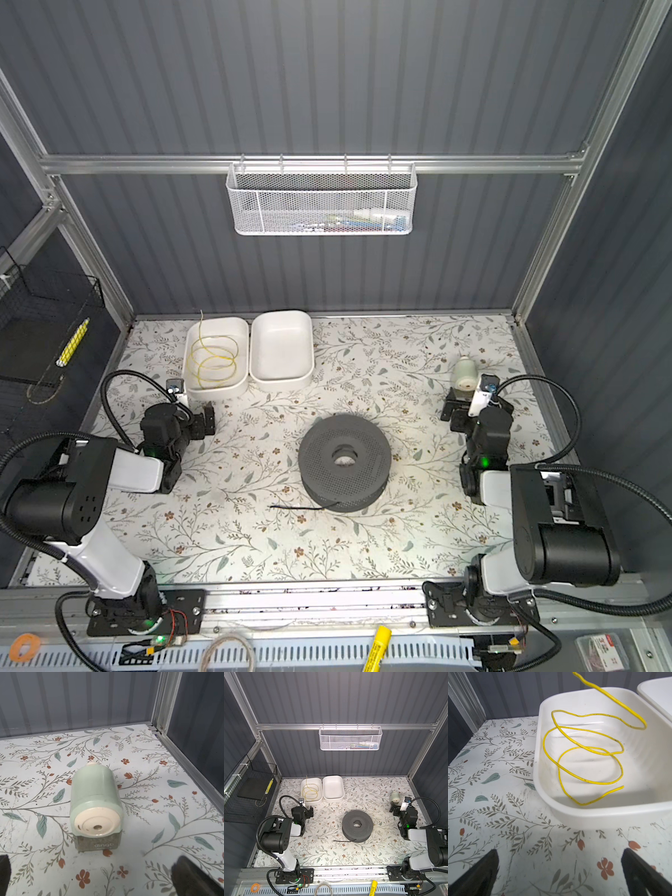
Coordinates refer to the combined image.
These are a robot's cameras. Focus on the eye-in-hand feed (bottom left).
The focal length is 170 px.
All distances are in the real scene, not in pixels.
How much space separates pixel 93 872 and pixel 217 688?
0.353m

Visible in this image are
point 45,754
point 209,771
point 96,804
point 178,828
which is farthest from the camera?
point 209,771

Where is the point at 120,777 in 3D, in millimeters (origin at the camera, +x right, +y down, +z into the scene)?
(14, -12, 312)

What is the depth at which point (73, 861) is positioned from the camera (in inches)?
8.29

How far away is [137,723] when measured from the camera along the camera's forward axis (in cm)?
46.4

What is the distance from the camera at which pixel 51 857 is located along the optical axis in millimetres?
211

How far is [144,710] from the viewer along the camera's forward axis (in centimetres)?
47.9

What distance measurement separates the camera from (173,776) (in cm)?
32.3

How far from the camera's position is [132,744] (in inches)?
15.30

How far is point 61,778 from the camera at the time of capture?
305mm

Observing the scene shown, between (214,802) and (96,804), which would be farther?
(214,802)

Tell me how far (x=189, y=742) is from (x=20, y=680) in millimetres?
416

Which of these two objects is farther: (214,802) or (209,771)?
(209,771)

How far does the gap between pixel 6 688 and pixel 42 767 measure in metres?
0.208

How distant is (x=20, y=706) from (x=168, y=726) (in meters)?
0.396

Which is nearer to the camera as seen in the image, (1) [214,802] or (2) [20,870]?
(2) [20,870]

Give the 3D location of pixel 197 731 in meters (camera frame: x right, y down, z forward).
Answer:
(0.183, -0.108, 0.383)

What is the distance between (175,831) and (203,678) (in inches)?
11.39

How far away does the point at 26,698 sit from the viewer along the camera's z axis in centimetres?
37.5

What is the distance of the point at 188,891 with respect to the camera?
9.4cm

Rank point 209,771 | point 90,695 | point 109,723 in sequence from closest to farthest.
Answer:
point 209,771
point 90,695
point 109,723

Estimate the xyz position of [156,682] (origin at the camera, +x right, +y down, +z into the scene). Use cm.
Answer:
(11.4, -24.7, 43.3)

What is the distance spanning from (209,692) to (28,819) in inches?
15.29
